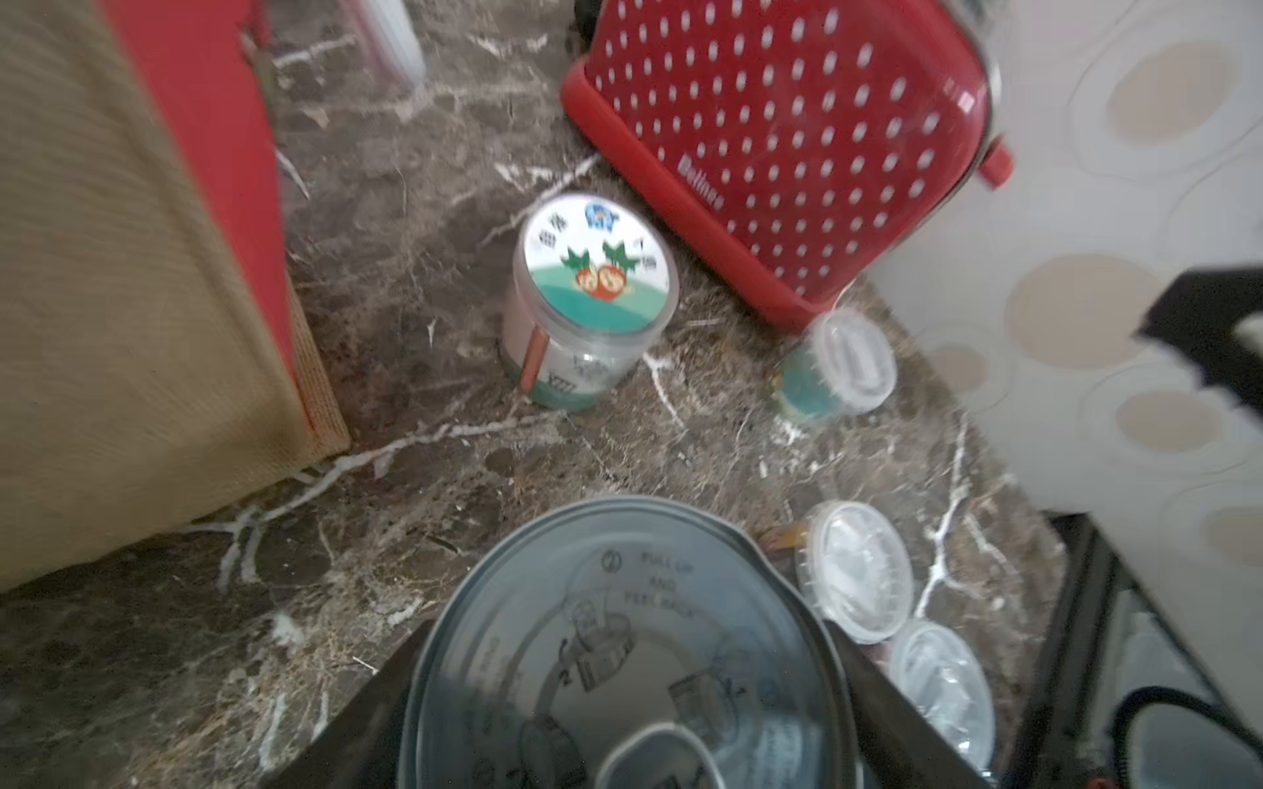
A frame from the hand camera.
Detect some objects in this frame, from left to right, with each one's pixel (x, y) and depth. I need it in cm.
- small clear plastic container: [593, 286], 21.1 cm
- red polka dot toaster: [791, 144], 27.3 cm
- small clear plastic container: [844, 364], 30.1 cm
- small clear plastic container: [853, 567], 24.1 cm
- small clear plastic container: [933, 667], 24.0 cm

